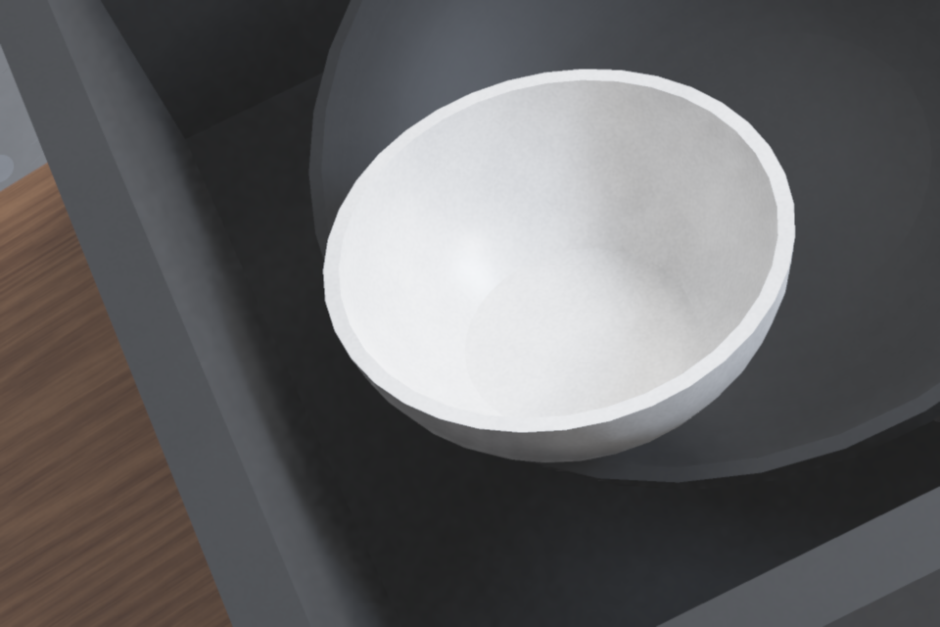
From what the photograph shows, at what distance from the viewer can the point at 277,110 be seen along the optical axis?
55.7 centimetres

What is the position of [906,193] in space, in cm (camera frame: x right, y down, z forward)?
(9.3, -2.6, 43.2)

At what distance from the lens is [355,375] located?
51.7cm

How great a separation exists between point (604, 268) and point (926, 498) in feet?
0.410

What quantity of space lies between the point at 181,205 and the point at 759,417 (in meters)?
0.135

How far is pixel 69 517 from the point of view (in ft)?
1.700

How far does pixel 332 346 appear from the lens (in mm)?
522

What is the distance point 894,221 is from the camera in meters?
0.430

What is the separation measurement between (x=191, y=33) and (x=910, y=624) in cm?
27.9

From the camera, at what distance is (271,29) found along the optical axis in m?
0.536

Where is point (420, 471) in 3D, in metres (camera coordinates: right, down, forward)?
(-0.012, 0.039, 0.502)

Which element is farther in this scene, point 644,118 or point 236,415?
point 644,118

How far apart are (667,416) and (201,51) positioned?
220mm

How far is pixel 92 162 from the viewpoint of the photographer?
1.170 feet

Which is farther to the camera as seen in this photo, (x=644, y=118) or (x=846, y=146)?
(x=846, y=146)

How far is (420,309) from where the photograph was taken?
1.337 feet

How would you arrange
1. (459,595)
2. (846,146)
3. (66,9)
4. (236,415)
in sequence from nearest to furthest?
(236,415) → (66,9) → (846,146) → (459,595)

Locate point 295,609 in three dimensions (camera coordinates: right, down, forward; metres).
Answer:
(-0.027, 0.046, 0.313)

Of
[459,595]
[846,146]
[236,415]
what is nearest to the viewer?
[236,415]

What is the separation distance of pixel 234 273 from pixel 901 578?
0.794 ft

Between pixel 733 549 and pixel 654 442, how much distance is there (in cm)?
7.7

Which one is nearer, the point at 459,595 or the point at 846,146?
the point at 846,146

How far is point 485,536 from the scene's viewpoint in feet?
1.613
